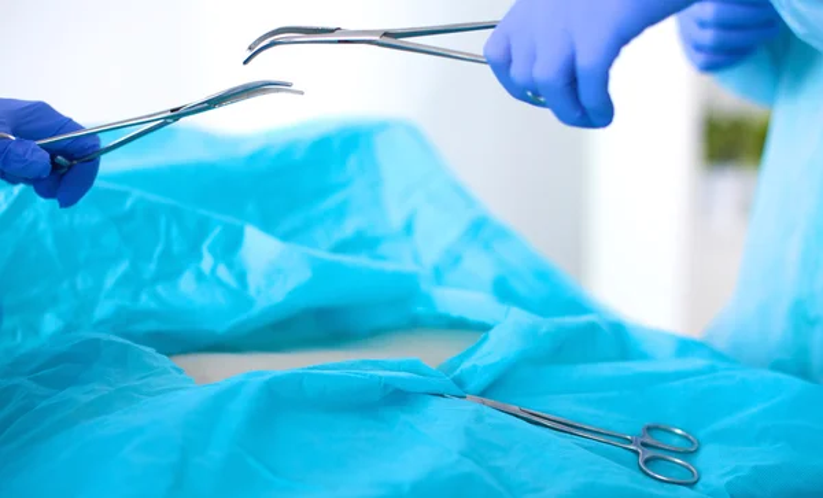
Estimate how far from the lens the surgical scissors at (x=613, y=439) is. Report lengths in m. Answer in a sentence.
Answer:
The z-distance from the camera to the surgical scissors at (x=613, y=439) is 0.704 m.
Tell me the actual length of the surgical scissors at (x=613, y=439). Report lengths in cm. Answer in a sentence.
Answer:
In the real world, the longest dimension of the surgical scissors at (x=613, y=439) is about 14.5 cm.
